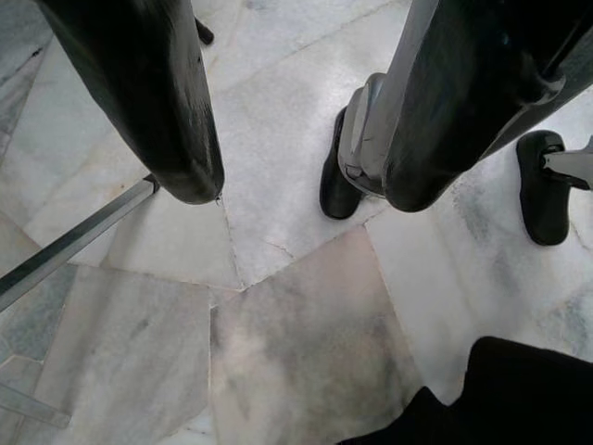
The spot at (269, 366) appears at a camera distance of 591 mm.
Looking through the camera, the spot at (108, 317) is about 601 mm away.
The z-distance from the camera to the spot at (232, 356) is 593 mm.
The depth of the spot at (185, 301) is 602 mm.
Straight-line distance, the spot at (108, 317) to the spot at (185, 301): 129 mm.
